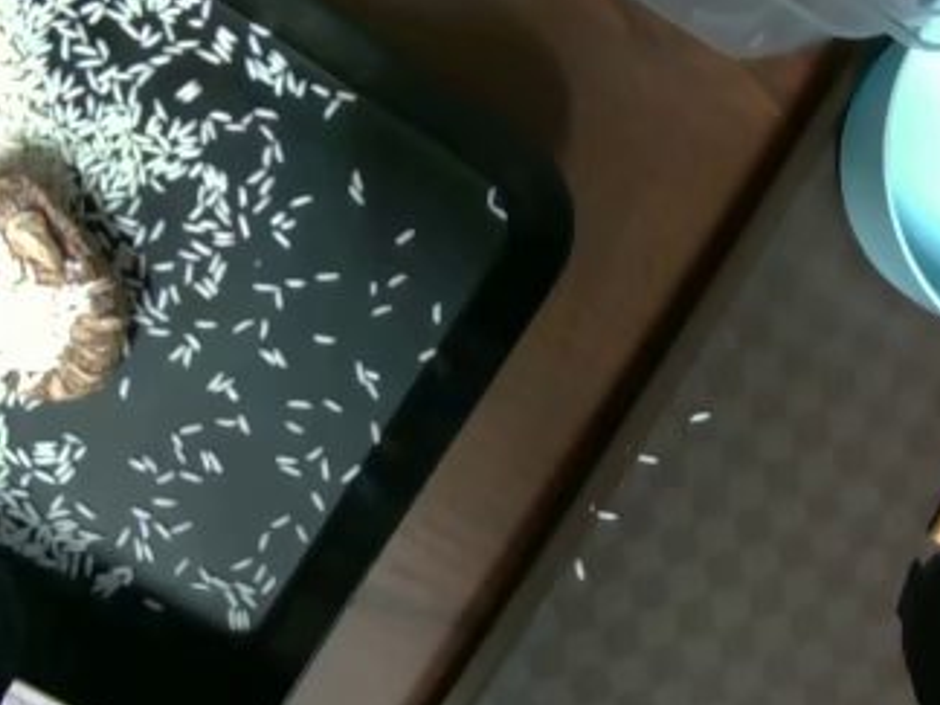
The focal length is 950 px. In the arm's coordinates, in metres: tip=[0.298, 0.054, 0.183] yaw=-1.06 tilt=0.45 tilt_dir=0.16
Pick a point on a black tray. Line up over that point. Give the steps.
Black tray: at (401, 111)
Where the gripper would land: (359, 359)
Error right in the image ≈ 0.012 m
Error up in the image ≈ 0.073 m
Image right, in the arm's axes = (cos(yaw), sin(yaw)) = (cos(-1.06), sin(-1.06)) = (0.489, -0.872)
Image up, in the arm's axes = (-sin(yaw), cos(yaw)) = (0.872, 0.489)
Move = error right × image right + error up × image up = 0.012 × (0.489, -0.872) + 0.073 × (0.872, 0.489) = (0.070, 0.025) m
Goal = tip + move = (0.298, 0.054) + (0.070, 0.025) = (0.368, 0.079) m
Distance to move = √(0.070² + 0.025²) = 0.074 m
Lined up to begin with (within 0.02 m)? 0.074 ≥ 0.02, so no
